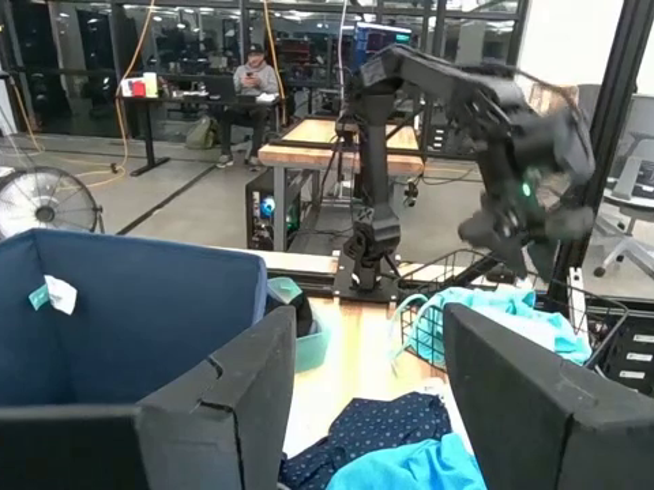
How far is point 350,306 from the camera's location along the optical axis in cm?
84.3

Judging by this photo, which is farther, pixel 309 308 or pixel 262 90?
pixel 262 90

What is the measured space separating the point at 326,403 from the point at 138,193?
12.088ft

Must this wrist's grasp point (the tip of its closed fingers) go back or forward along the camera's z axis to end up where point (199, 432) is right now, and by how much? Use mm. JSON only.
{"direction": "back", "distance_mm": 61}

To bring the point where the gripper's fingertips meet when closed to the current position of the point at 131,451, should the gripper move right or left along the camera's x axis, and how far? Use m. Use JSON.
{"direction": "left", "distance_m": 0.028}

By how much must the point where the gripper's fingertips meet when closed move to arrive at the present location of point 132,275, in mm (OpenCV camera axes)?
(-209, 11, 340)

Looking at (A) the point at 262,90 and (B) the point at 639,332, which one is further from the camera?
(A) the point at 262,90

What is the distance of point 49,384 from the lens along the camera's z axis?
482mm

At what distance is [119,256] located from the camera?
1.461 feet

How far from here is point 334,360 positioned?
695 millimetres

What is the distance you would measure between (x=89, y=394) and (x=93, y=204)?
261.3 cm

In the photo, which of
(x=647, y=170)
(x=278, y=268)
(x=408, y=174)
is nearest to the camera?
(x=278, y=268)

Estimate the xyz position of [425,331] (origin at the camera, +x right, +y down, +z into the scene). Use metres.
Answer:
(0.157, 0.138, 0.698)

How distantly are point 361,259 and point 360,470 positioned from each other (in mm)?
475

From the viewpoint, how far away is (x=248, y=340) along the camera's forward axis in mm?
83

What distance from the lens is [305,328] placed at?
2.237 ft

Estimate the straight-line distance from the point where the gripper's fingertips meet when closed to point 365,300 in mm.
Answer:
747

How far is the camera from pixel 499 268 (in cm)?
89.6

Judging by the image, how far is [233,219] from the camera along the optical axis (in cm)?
338.2

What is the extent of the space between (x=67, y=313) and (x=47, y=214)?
261.7cm

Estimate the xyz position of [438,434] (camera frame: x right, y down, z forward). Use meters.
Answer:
(0.131, 0.224, 0.514)

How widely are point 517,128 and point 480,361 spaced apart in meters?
0.51

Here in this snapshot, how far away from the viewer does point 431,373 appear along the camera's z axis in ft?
2.21

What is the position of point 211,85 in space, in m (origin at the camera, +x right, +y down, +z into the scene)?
(-1.078, -1.499, 4.151)

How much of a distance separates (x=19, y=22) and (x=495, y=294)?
5.58m

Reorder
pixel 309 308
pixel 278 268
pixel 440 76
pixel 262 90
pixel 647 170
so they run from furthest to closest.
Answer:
1. pixel 262 90
2. pixel 647 170
3. pixel 278 268
4. pixel 309 308
5. pixel 440 76

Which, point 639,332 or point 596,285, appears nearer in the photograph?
point 639,332
